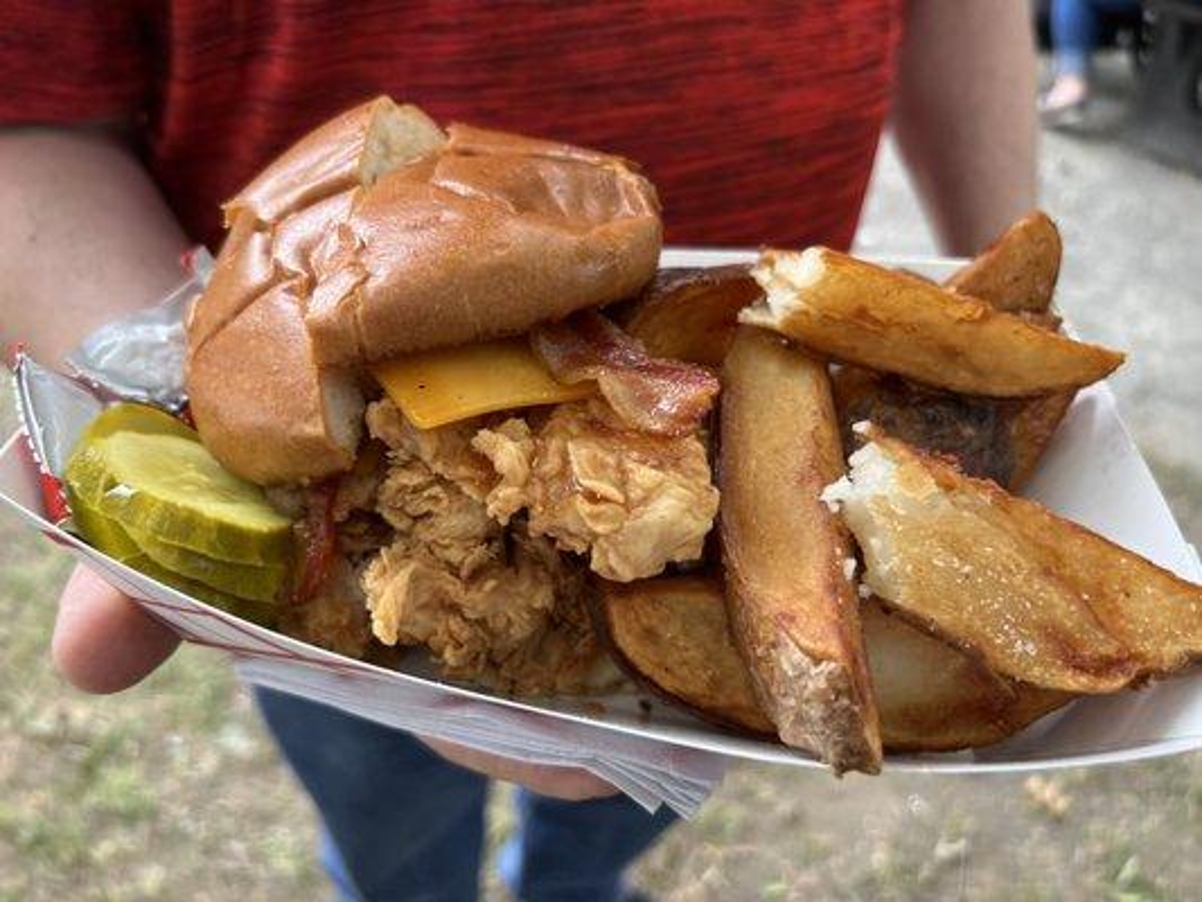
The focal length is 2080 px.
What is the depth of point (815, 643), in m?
0.40
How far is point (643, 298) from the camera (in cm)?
45.1
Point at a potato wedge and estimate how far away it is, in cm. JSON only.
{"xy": [896, 657], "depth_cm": 43.3}
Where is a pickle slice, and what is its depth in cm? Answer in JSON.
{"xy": [179, 497], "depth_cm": 43.2}
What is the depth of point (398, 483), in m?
0.43
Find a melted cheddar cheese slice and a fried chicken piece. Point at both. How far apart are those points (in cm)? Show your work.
Melted cheddar cheese slice: at (472, 382), depth ≈ 42.7 cm
Fried chicken piece: at (472, 571), depth ≈ 44.0 cm
Gap in the image plane ≈ 4.0 cm
Depth gap = 44.0 − 42.7 = 1.3 cm
Straight-line distance = √(gap in the image plane² + depth gap²) = √(4.0² + 1.3²) = 4.2 cm
